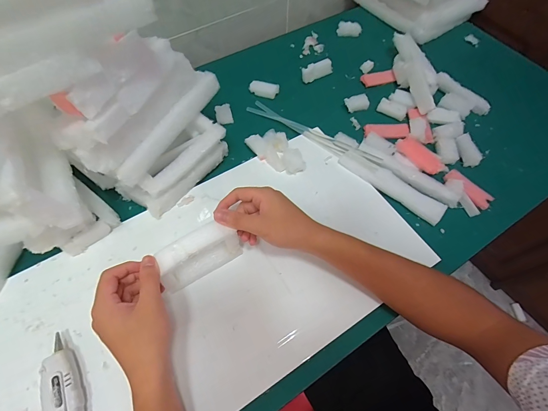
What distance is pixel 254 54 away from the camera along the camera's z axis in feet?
2.078

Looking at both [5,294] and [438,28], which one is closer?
[5,294]

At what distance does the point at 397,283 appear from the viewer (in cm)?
36.6

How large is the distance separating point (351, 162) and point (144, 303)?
366 millimetres

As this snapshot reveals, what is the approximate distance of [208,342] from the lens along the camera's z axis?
37.9 centimetres

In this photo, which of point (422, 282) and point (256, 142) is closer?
point (422, 282)

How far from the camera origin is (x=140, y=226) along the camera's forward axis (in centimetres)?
44.3

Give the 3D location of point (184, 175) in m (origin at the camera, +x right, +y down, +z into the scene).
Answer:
(-0.134, -0.045, 0.448)

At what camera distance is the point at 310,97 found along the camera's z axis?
0.588 m

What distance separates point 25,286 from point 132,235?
0.144 meters

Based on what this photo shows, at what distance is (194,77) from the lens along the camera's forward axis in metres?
0.430

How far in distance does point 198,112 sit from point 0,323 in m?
0.376

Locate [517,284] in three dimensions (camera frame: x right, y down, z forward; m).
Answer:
(0.835, 0.270, 1.023)

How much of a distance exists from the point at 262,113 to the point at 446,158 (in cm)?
33.0

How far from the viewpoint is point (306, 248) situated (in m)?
0.377

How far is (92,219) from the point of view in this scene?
411 mm

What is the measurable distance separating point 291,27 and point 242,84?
0.256 m

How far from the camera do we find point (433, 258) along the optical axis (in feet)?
1.423

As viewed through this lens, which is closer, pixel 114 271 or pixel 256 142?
pixel 114 271

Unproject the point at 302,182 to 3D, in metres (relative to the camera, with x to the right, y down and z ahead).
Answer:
(0.046, -0.037, 0.492)

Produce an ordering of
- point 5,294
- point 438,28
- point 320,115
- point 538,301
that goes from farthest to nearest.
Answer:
point 538,301 → point 438,28 → point 320,115 → point 5,294

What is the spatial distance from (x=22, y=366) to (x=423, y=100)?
716 mm

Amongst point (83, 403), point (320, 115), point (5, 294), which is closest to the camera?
point (83, 403)
